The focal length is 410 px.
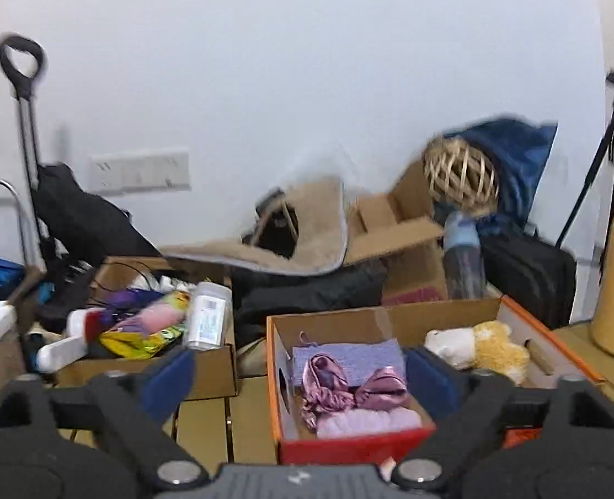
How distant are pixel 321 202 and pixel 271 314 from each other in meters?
0.283

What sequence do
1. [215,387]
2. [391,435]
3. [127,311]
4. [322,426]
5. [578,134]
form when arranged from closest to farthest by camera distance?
[391,435]
[322,426]
[215,387]
[127,311]
[578,134]

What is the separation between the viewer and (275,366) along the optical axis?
1.337 ft

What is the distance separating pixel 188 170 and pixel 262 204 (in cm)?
21.2

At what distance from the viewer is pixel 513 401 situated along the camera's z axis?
0.083m

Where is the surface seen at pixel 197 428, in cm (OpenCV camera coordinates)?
(-11.6, 19.0, 39.9)

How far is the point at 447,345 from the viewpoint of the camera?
0.463m

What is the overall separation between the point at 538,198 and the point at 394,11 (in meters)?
0.717

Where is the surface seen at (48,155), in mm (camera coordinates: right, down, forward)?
(-641, -235, 859)

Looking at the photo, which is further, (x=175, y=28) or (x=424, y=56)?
(x=424, y=56)

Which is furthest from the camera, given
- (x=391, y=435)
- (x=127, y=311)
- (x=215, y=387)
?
(x=127, y=311)

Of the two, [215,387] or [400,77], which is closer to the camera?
[215,387]

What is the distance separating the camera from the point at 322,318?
50.7 cm

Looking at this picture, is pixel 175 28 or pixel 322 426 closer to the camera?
pixel 322 426

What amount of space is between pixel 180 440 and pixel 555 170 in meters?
1.288

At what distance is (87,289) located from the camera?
593 mm

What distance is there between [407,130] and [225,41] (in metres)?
0.507

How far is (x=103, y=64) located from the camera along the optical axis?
32.58 inches

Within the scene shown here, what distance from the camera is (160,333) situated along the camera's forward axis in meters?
0.445

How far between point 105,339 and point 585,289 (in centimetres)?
155.3

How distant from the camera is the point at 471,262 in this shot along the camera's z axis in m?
0.685

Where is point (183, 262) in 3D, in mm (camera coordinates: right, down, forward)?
(-207, 21, 672)

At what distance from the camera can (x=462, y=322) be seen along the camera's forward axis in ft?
1.737
